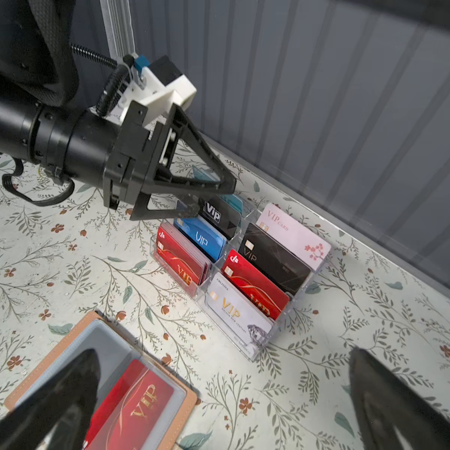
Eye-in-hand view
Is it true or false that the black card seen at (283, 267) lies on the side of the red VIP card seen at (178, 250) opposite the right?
false

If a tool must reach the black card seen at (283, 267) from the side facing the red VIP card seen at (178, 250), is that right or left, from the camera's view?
left

